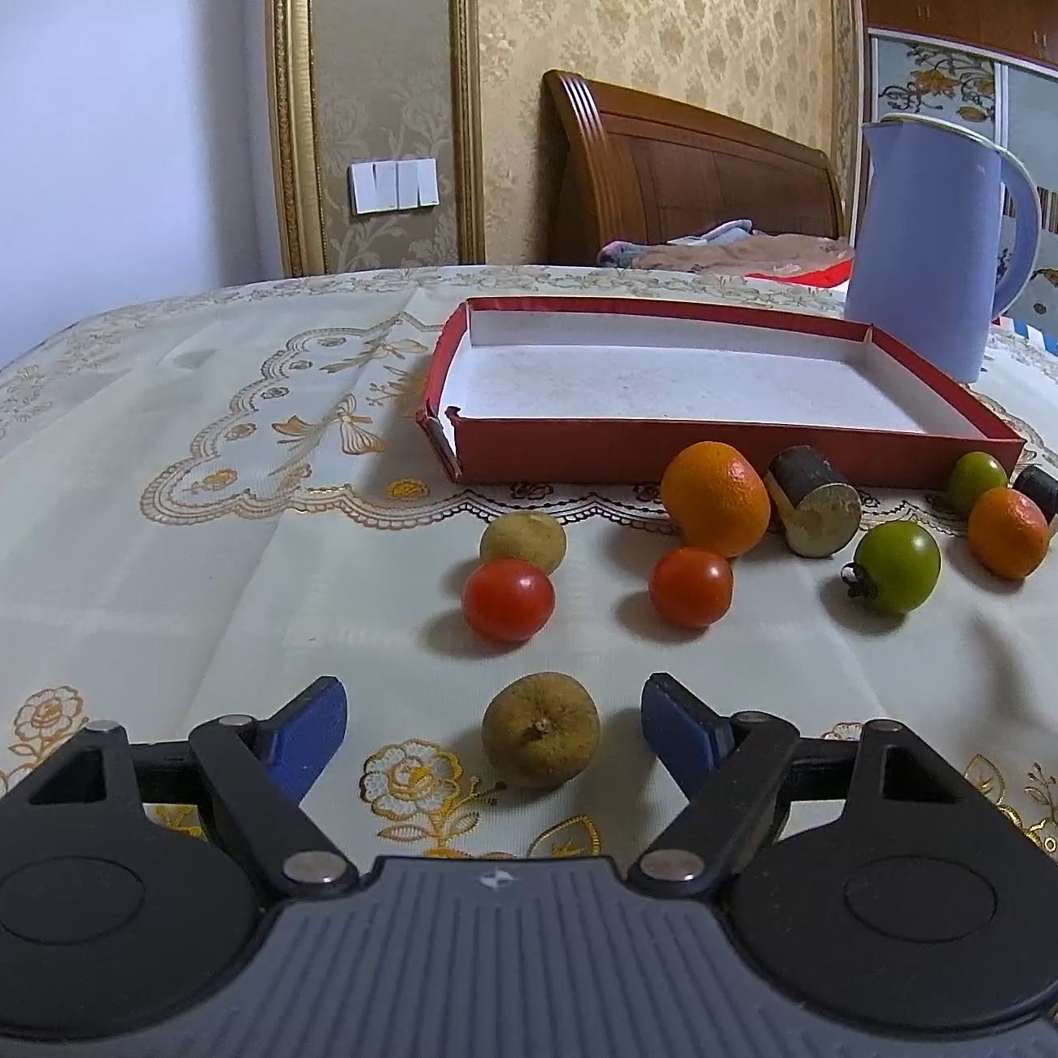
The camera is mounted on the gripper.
the on-screen vertical direction for getting the wooden headboard at (688, 180) to the small orange at (1010, 530) is down
If the robot picked up the brown round fruit at (542, 737), it would carry it to the small orange at (1010, 530) by moving it to the right in the frame.
The displacement taking the brown round fruit at (542, 737) to the wooden headboard at (688, 180), expressed in the camera's left/right, up/down and forward/back, is 0.507 m right, 1.003 m up and 1.221 m forward.
Pushing the small orange at (1010, 530) to the wooden headboard at (688, 180) moves it, in depth from the camera, farther
